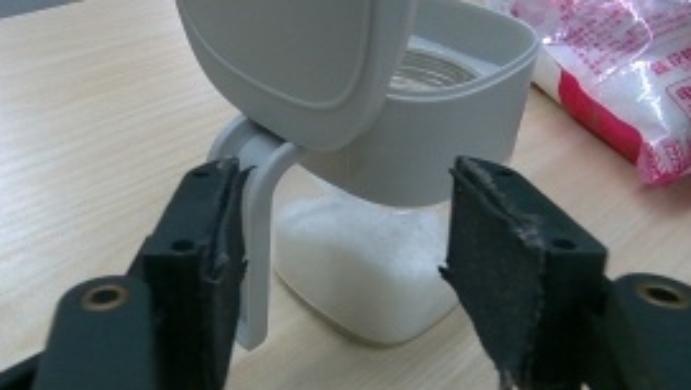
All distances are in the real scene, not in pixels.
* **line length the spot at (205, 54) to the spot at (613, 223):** 20 cm.
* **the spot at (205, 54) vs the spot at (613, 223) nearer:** The spot at (205, 54).
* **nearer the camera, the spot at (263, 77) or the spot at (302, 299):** The spot at (263, 77).
